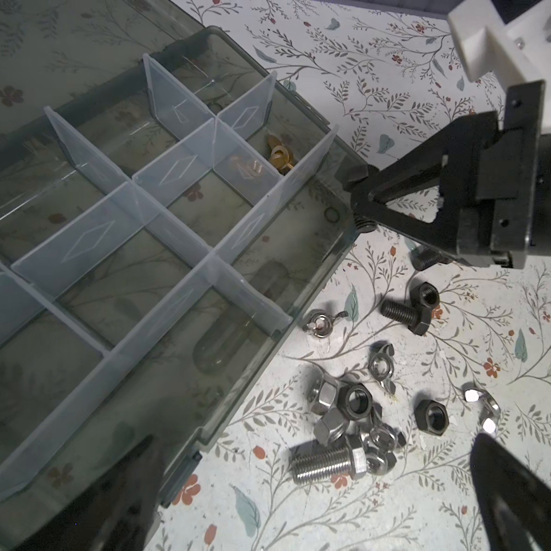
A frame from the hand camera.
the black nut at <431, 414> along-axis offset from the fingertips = 12.0 cm
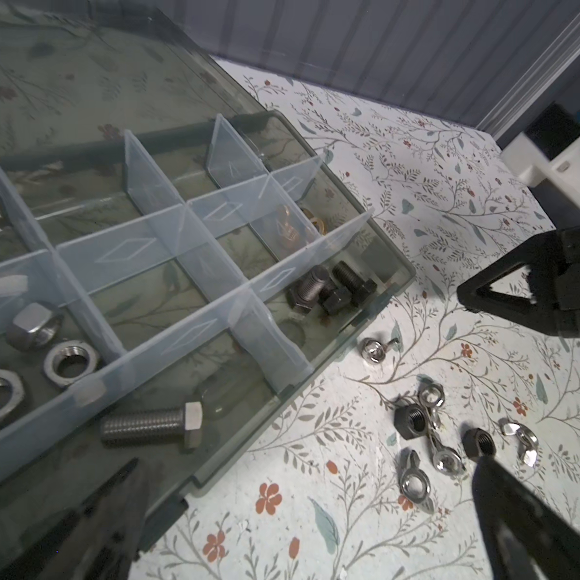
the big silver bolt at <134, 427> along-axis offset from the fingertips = 5.9 cm
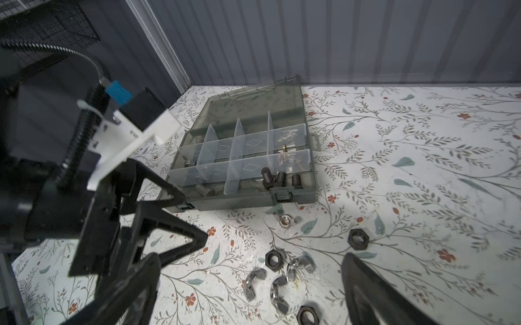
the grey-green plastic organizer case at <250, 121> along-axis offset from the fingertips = 35.4 cm
